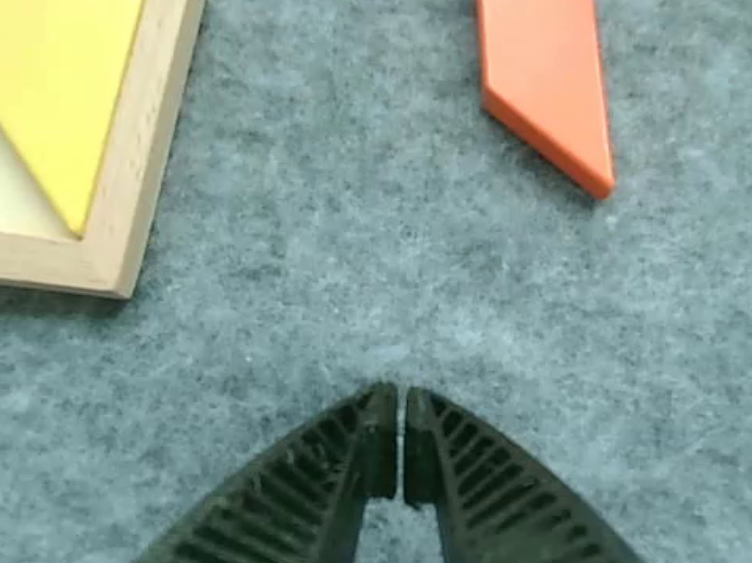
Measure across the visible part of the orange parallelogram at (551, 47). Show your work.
Physical size ≈ 2.6 cm
Edge pixels: (480, 55), (599, 43)
Size in the image = √((599 - 480)² + (55 - 43)²) = 120 px
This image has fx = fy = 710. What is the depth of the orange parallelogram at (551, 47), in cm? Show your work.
Distance = focal length × physical size / size in the image = 710 × 2.6 / 120 = 15.4 cm
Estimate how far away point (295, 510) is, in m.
0.096
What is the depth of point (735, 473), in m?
0.138
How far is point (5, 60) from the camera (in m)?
0.154
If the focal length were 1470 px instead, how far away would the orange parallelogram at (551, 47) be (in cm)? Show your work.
Distance = focal length × physical size / size in the image = 1470 × 2.6 / 120 = 31.9 cm
